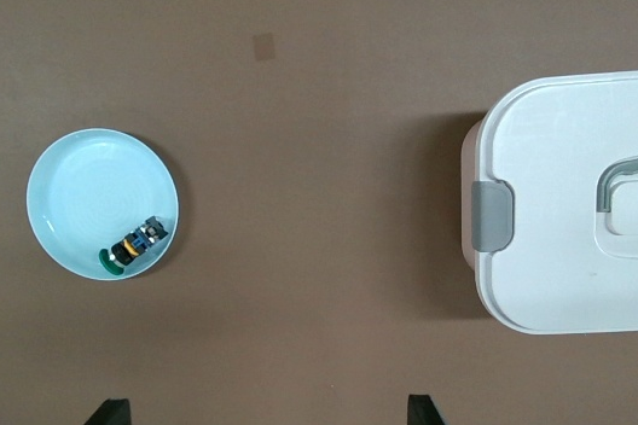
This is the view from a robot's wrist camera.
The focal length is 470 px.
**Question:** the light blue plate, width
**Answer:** 18.5 centimetres.

